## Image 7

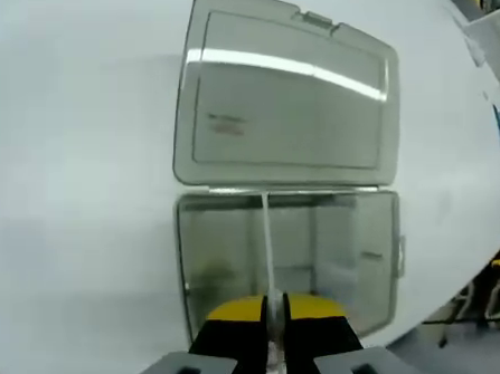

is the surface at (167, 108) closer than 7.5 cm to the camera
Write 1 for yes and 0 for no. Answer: 0
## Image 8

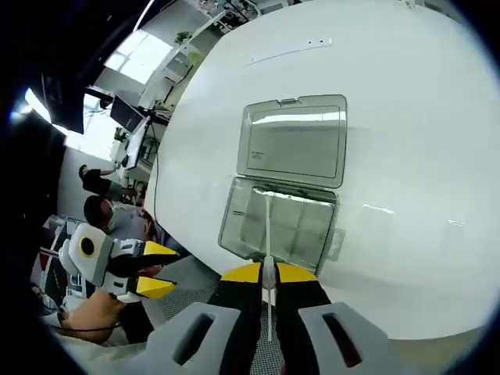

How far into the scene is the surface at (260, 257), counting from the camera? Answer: 23 cm.
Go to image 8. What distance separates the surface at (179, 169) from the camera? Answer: 48 cm.
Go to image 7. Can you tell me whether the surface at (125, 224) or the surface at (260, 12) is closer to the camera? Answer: The surface at (260, 12).
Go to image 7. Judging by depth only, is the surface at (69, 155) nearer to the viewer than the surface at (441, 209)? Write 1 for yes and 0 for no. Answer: 1
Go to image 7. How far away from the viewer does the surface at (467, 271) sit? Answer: 29 cm.
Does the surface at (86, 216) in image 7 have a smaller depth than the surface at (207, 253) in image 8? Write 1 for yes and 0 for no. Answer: 1
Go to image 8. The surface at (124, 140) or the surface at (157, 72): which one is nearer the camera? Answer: The surface at (124, 140).
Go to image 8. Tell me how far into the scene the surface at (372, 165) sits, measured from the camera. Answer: 19 cm.
